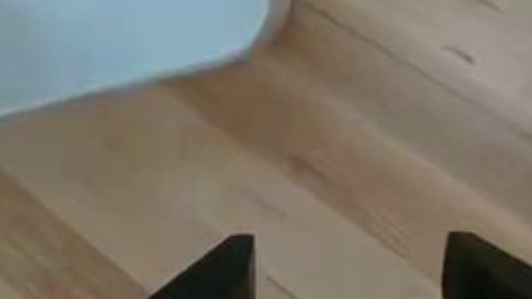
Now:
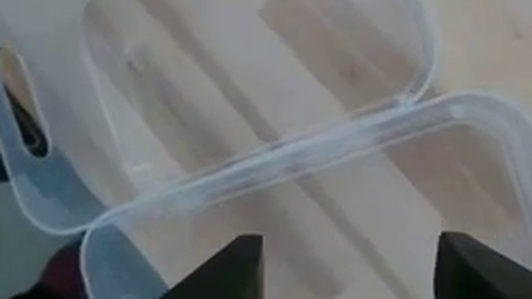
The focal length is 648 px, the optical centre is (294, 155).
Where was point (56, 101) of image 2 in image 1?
out of view
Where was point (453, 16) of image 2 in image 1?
out of view
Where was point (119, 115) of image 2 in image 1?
out of view
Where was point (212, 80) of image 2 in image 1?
out of view
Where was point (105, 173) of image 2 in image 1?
out of view
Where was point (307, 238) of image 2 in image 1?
out of view
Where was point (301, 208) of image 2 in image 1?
out of view
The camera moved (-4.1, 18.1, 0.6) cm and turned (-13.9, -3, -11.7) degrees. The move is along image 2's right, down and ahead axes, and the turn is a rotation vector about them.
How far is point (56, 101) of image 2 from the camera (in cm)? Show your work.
Same point in image 1: out of view, so can't triangulate
Estimated depth ~ 37.6 cm
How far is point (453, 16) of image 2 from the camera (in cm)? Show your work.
Same point in image 1: out of view, so can't triangulate
Estimated depth ~ 31.0 cm
